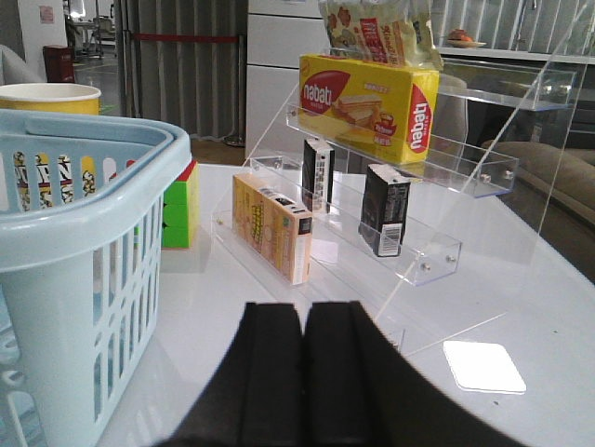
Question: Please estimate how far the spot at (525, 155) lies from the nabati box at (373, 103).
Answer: 6.0 in

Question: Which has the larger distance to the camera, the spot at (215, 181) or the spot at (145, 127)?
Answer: the spot at (215, 181)

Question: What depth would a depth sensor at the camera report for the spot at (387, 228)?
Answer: 16.2 in

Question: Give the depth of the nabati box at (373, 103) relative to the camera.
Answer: 18.7 in

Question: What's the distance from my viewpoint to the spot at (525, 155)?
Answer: 15.9 in

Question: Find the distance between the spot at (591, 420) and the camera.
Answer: 14.1 in

